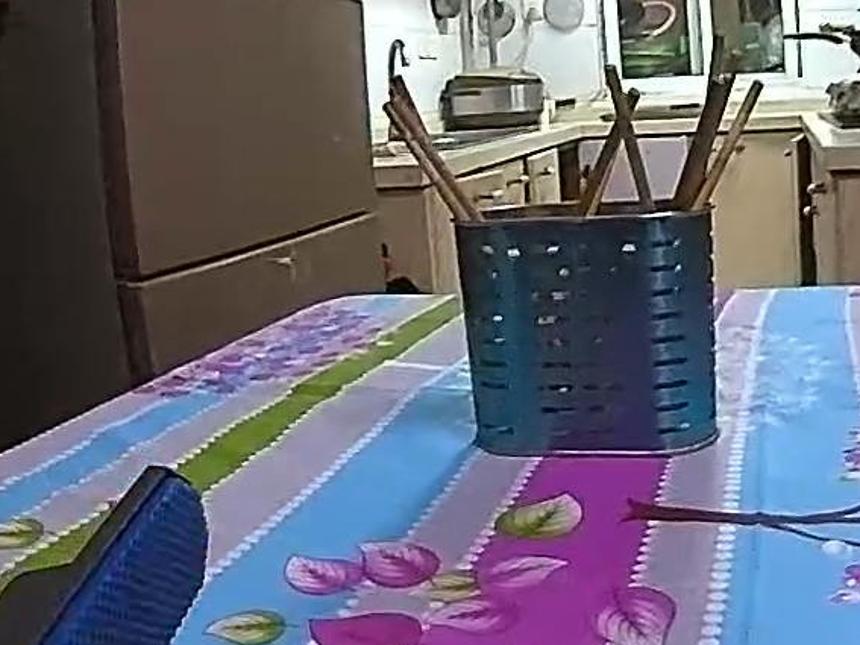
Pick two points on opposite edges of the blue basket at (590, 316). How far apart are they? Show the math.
Physical span ≈ 14.1 cm
Edge pixels: (467, 335), (711, 328)
Apparent span = sqrt((711 - 467)^2 + (335 - 328)^2) = 244 px
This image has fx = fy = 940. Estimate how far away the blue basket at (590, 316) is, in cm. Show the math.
Distance from the camera = focal length * physical span / apparent span = 940 * 14.1 / 244 = 54.3 cm
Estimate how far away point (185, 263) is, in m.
1.04
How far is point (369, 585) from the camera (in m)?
0.39
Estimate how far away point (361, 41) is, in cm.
144.6
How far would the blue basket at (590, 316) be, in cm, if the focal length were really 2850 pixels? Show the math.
Distance from the camera = focal length * physical span / apparent span = 2850 * 14.1 / 244 = 164.7 cm
